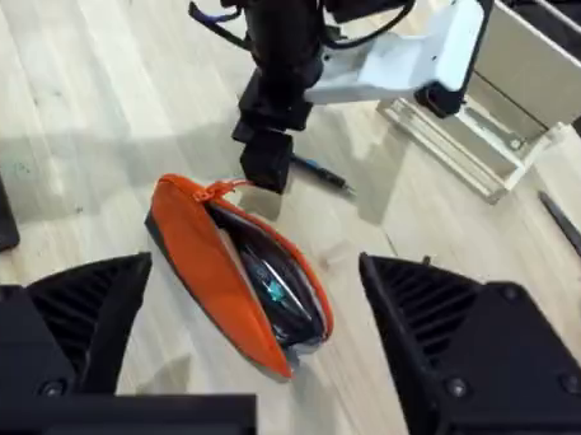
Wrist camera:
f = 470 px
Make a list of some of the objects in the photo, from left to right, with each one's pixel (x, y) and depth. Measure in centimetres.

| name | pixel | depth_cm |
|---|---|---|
| orange pencil case | [262, 293] | 48.4 |
| black pen | [310, 165] | 55.3 |

